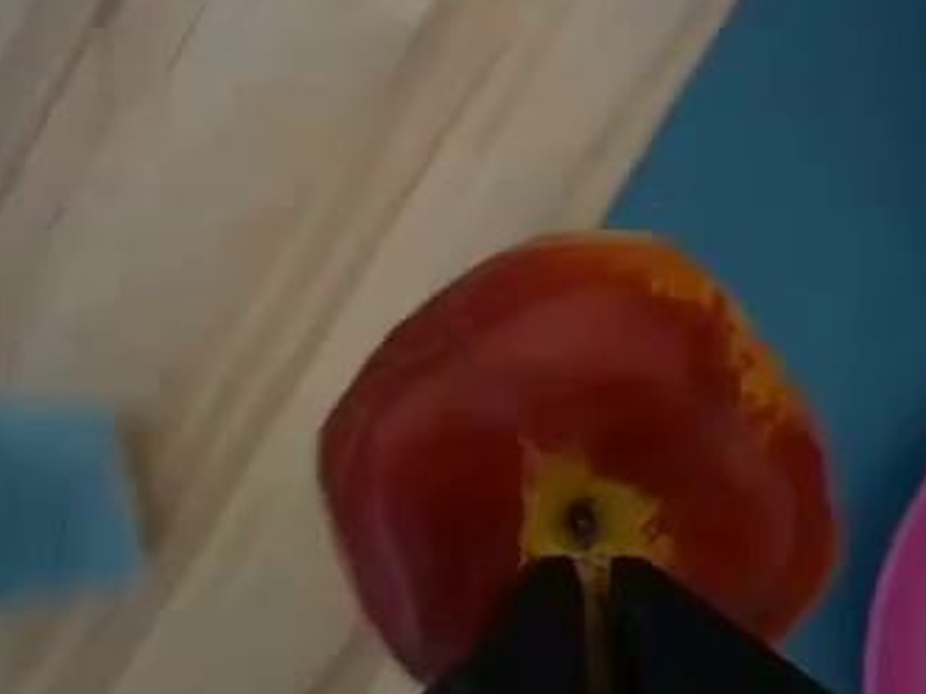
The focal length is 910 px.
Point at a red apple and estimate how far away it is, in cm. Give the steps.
Location: (569, 418)
Endpoints: (324, 477), (810, 421)
Size in the image = √((810 − 324)² + (477 − 421)²) = 489 px
Physical size ≈ 6.4 cm
Depth = focal length × physical size ÷ size in the image = 910 × 6.4 ÷ 489 = 11.9 cm
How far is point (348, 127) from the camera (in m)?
0.27
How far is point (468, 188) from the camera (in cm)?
27.1
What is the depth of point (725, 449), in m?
0.11
